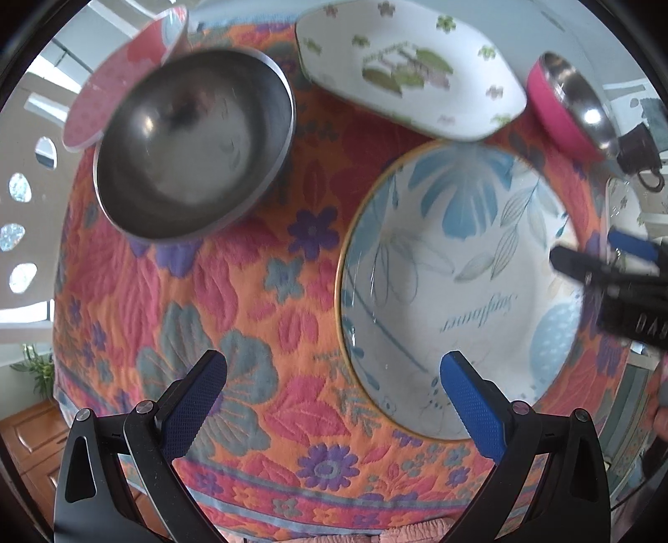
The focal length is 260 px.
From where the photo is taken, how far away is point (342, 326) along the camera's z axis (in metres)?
0.16

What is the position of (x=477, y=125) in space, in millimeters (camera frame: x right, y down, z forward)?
(124, -130, 163)

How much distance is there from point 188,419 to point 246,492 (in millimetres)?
226

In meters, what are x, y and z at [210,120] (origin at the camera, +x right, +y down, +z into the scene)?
(-0.094, -0.122, 0.154)

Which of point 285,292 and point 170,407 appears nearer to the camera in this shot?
point 170,407

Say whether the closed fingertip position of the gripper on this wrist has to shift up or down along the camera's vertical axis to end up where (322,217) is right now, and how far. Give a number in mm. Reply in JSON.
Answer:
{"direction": "up", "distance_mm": 83}

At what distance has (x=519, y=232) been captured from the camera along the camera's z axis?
18.8 centimetres

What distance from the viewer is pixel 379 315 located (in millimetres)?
181

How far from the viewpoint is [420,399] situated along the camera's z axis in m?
0.18

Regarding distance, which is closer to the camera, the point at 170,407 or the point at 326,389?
the point at 170,407

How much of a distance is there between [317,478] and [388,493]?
0.08 m

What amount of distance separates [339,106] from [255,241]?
14.6cm

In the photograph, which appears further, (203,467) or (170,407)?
(203,467)

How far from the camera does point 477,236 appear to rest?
191 mm

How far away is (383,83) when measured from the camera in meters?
0.19

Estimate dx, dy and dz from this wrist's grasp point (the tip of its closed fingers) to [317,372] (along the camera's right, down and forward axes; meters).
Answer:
(-0.011, 0.041, 0.069)

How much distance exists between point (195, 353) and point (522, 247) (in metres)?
0.32

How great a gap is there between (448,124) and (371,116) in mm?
70

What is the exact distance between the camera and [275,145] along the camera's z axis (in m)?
0.15

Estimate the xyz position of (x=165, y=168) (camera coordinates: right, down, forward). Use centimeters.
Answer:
(-12.5, -8.3, 15.1)

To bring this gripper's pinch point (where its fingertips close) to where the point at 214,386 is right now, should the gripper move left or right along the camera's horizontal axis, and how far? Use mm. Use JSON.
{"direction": "left", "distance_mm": 51}

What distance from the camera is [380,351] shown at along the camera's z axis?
17.9cm

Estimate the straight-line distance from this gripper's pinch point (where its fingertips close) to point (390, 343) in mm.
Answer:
71

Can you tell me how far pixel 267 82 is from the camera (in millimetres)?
134

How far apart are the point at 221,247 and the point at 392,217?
138 mm
